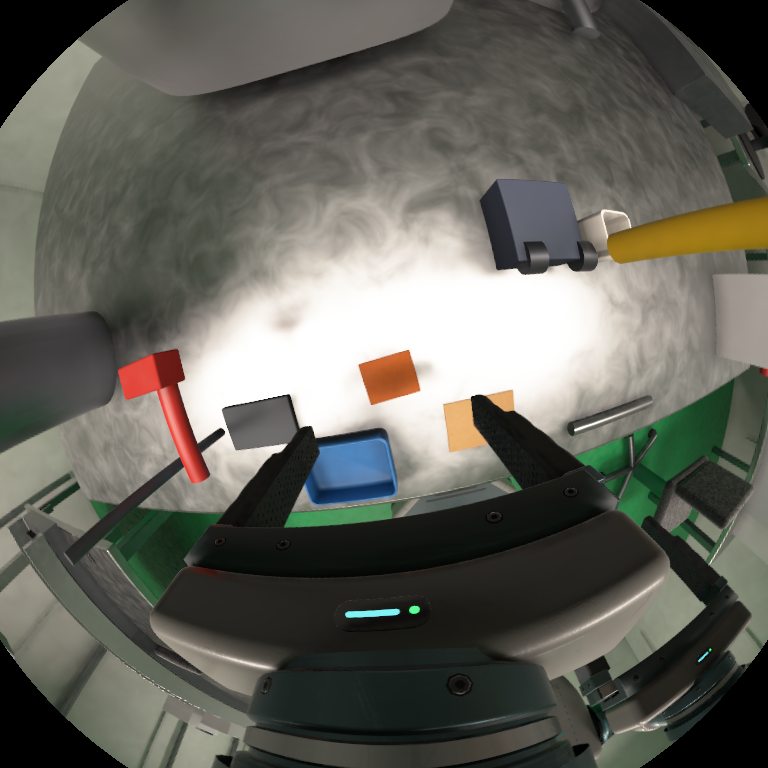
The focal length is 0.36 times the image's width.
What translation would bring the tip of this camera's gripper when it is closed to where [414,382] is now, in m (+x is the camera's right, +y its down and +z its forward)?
(0.027, -0.033, 0.106)

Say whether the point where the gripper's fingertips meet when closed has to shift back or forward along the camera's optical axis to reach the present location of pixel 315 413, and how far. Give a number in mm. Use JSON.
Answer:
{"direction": "forward", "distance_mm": 120}

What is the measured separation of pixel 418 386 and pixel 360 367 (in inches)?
2.70

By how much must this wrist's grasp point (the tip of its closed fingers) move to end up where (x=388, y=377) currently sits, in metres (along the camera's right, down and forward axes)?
(-0.002, -0.039, 0.105)

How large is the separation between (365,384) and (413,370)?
0.184 feet

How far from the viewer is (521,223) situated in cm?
21.6

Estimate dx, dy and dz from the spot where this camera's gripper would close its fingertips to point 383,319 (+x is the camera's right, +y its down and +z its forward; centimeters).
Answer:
(-0.7, -10.2, 9.4)

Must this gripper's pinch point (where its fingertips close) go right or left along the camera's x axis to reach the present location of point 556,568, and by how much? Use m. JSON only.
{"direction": "right", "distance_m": 0.029}

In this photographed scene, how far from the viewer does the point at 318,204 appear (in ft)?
0.88

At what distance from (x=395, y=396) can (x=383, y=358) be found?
4.6cm

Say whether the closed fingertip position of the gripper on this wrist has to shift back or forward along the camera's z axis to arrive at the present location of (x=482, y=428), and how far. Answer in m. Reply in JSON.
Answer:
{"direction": "back", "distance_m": 0.028}

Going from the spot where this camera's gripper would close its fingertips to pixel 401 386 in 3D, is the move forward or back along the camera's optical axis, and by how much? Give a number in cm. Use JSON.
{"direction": "forward", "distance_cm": 10.8}

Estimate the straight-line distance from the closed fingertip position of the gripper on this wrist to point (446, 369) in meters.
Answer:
0.13

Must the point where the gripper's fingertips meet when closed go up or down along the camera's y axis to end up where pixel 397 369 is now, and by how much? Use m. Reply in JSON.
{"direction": "up", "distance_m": 0.048}

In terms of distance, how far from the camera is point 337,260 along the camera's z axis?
28.5cm

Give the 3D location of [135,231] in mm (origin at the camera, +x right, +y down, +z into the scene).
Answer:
(-393, -241, 266)

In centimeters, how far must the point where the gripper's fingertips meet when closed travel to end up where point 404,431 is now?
12.7

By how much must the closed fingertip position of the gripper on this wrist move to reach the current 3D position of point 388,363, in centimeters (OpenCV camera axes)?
(-0.2, -5.4, 10.2)

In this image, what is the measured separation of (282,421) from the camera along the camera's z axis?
316mm

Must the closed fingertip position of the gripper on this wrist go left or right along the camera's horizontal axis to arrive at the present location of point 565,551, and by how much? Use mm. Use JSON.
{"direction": "right", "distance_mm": 33}
